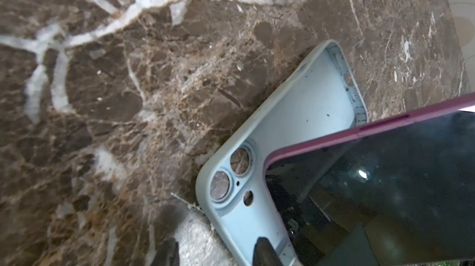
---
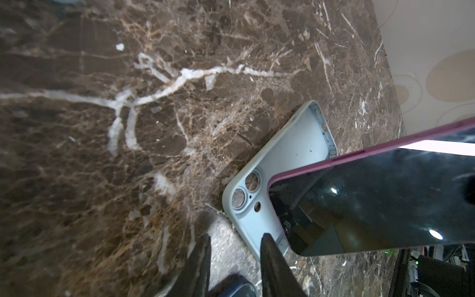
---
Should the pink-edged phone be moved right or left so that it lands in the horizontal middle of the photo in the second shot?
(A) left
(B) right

(A) left

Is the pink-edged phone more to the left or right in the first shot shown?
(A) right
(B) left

(A) right

